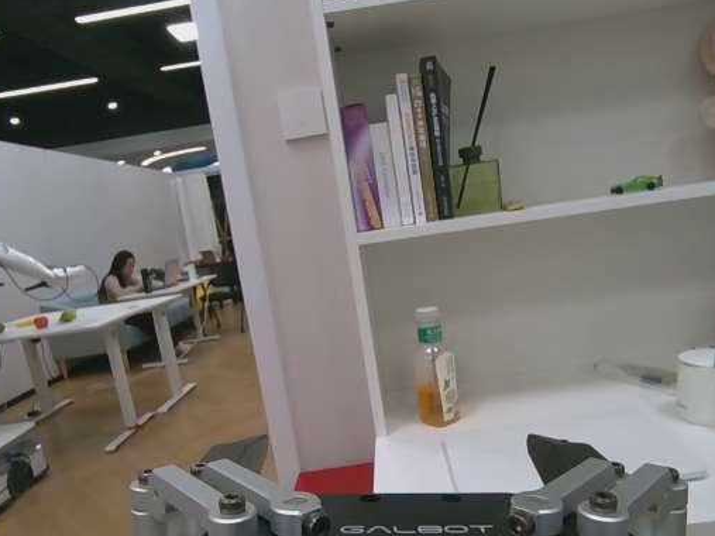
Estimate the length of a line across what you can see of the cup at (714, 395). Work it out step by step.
Real span ≈ 11.4 cm
Edges: (714, 349), (714, 425)
Span in pixels = 425 − 349 = 76 px
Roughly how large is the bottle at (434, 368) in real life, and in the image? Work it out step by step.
Real span ≈ 20.6 cm
Edges: (429, 306), (440, 426)
Span in pixels = √((440 − 429)² + (426 − 306)²) = 121 px
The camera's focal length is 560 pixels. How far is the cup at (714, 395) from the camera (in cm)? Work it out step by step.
Distance from the camera = focal length × real span / span in pixels = 560 × 11.4 / 76 = 84.0 cm
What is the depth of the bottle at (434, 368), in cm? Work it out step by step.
Distance from the camera = focal length × real span / span in pixels = 560 × 20.6 / 121 = 95.3 cm
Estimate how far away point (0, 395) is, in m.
4.289
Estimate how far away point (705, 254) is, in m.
1.110
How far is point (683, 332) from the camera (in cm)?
114.1
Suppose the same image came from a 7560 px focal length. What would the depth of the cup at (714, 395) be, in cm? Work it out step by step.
Distance from the camera = focal length × real span / span in pixels = 7560 × 11.4 / 76 = 1134.0 cm
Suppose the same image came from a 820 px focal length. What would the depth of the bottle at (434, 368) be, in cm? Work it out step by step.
Distance from the camera = focal length × real span / span in pixels = 820 × 20.6 / 121 = 139.6 cm
